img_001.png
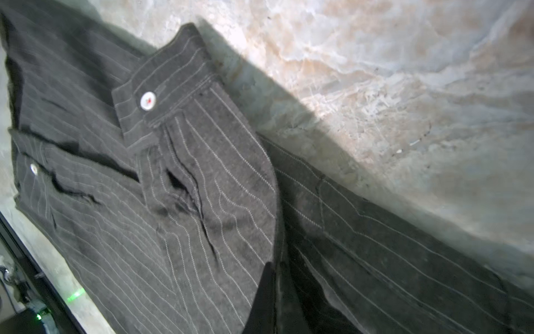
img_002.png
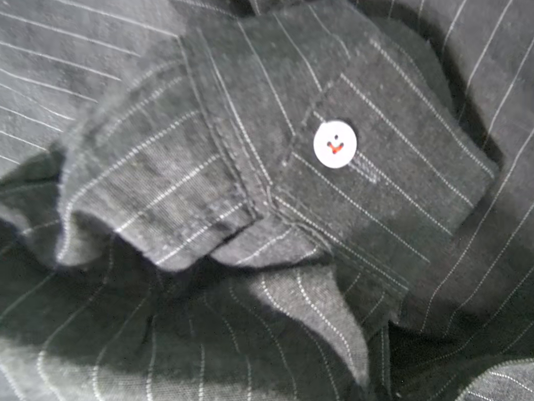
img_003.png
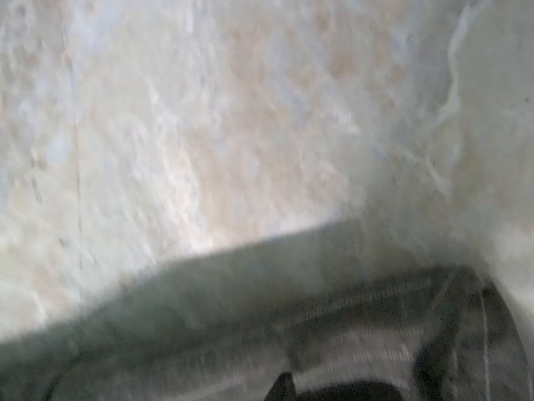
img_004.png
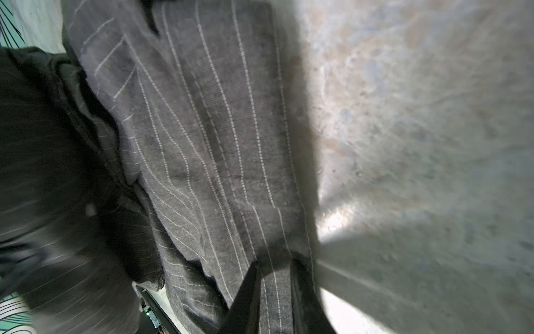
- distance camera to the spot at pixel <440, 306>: 6.1 cm.
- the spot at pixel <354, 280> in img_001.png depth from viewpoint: 9.7 cm.
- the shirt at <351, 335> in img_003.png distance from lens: 9.4 cm.
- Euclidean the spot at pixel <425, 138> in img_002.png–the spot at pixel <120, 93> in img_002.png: 8.5 cm.
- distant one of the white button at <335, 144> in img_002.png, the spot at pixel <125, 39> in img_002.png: The spot at pixel <125, 39> in img_002.png.
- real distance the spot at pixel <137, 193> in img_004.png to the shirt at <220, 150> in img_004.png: 12.9 cm.
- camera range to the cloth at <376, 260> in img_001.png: 9.8 cm.
